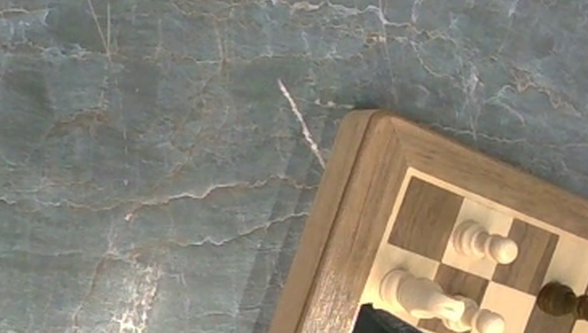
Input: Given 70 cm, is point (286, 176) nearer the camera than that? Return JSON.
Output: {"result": true}
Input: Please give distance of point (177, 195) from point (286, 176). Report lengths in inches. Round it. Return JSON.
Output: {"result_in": 2}
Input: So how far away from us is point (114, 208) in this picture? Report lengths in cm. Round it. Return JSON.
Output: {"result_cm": 28}
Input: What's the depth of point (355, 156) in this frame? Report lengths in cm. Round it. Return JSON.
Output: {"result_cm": 31}
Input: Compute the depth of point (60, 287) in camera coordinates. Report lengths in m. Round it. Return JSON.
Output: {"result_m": 0.27}
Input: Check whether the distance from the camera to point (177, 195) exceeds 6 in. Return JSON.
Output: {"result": true}
